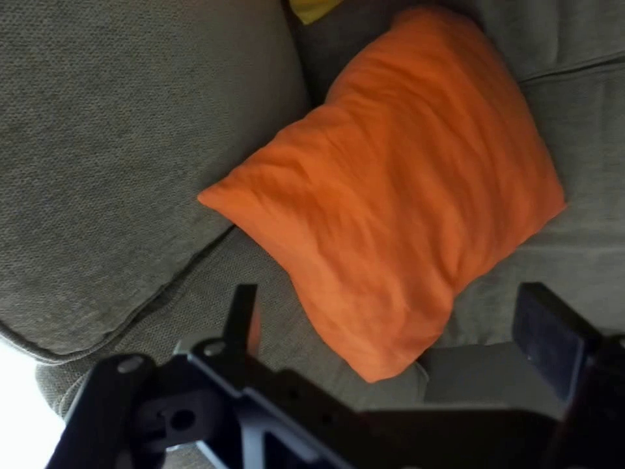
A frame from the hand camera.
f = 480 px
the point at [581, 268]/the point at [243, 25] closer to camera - The point at [243, 25]
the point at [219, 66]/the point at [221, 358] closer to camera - The point at [221, 358]
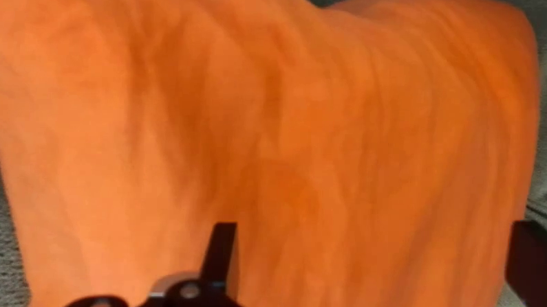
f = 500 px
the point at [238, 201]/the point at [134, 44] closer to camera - The point at [134, 44]
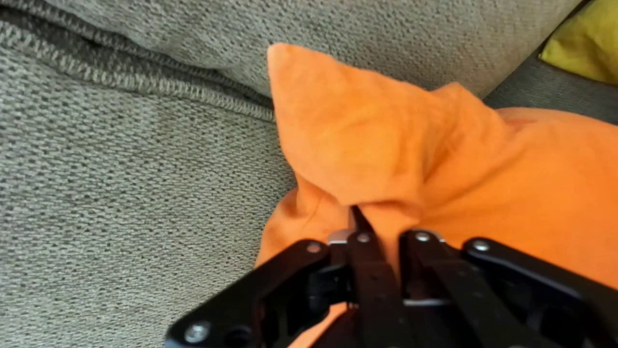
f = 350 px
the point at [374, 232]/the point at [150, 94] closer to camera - The point at [374, 232]
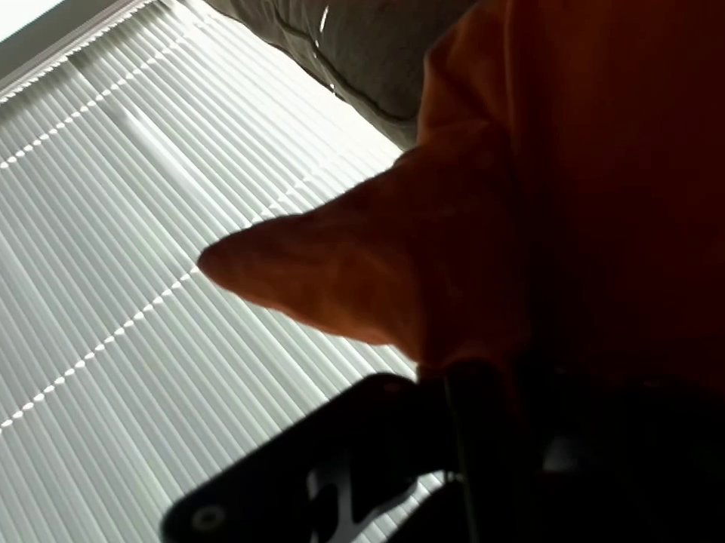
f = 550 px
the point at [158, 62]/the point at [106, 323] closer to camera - The point at [106, 323]
